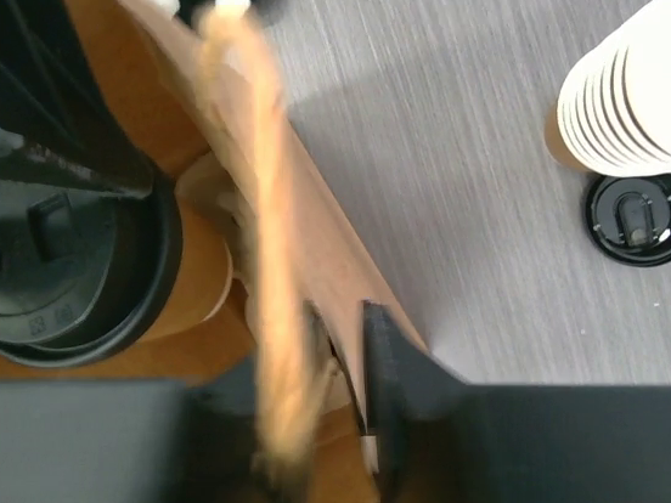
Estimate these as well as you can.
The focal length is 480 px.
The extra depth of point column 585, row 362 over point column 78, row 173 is 10.9 inches.
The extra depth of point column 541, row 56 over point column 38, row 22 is 10.6 inches.
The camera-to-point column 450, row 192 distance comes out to 16.2 inches.
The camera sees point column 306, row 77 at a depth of 16.7 inches.
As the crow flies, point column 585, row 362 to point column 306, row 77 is 13.8 inches.
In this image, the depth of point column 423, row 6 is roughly 16.0 inches.
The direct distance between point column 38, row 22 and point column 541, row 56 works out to 15.0 inches.
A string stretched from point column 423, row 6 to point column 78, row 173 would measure 14.5 inches.
